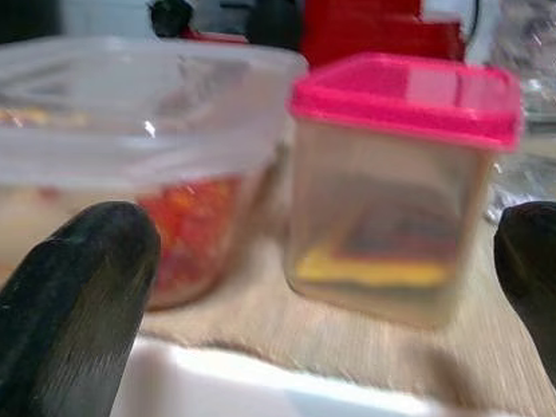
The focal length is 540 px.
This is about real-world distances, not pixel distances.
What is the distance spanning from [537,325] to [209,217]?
0.096 m

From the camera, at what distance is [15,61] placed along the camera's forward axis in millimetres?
254

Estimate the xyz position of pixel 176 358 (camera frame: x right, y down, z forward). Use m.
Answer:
(-0.028, 0.042, 0.154)

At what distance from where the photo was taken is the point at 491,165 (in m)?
0.143

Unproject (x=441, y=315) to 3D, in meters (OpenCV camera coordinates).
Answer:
(0.049, 0.032, 0.164)

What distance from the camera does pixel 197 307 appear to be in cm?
17.3

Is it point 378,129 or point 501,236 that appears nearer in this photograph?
point 501,236

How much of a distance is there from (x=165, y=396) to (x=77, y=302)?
0.092 meters

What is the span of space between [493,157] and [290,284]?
0.078 m

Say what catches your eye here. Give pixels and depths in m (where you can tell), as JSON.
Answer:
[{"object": "clear container", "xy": [58, 158]}, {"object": "pink-lidded tub", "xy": [403, 187], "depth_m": 0.150}]

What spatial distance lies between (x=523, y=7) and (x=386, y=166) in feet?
0.349

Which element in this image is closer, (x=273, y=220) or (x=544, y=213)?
(x=544, y=213)

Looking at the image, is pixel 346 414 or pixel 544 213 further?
pixel 346 414

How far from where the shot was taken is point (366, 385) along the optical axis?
0.144 metres

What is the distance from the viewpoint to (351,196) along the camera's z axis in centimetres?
15.7

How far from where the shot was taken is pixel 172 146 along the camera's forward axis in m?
0.143

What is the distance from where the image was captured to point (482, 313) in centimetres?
17.2

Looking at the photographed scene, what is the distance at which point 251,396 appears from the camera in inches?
5.70
